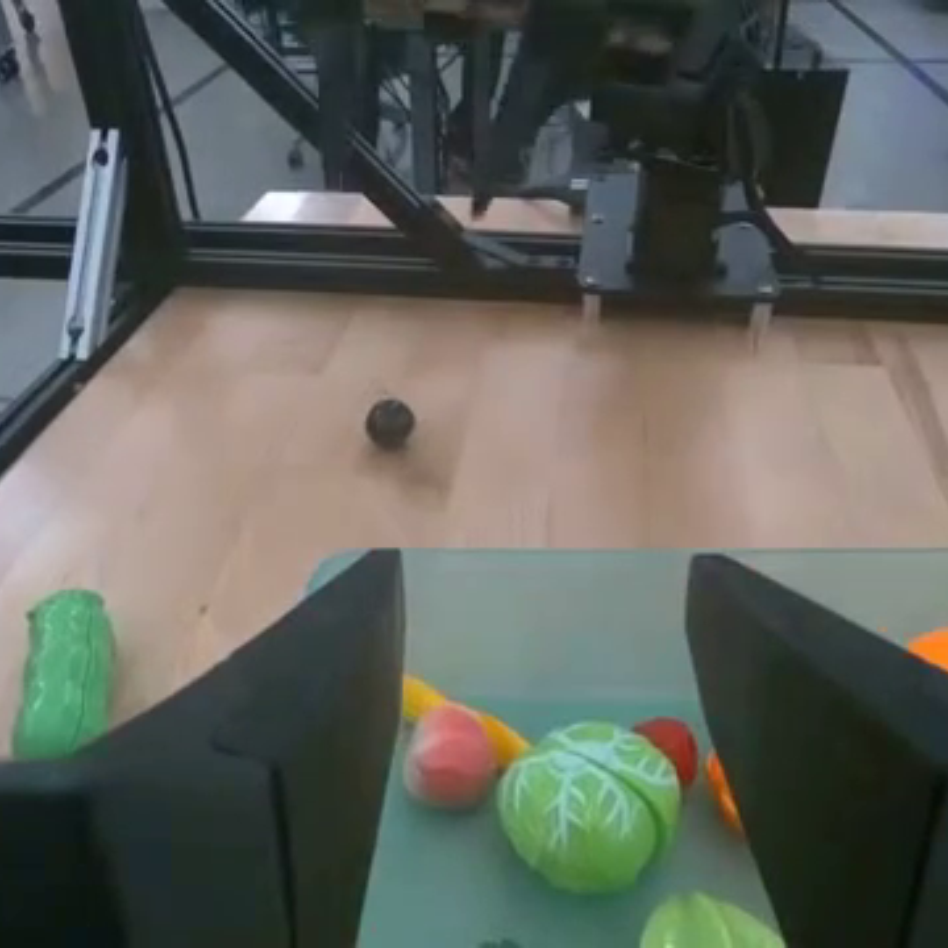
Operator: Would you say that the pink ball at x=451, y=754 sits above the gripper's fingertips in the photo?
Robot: no
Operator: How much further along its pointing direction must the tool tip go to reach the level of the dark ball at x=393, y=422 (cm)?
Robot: 32.2cm
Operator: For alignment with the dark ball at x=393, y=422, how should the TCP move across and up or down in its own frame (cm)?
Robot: left by 4.7cm, down by 7.7cm
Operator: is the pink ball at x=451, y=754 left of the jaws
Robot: yes
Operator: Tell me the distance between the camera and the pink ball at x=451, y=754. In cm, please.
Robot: 27.5cm
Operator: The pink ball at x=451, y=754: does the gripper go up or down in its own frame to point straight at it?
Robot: down
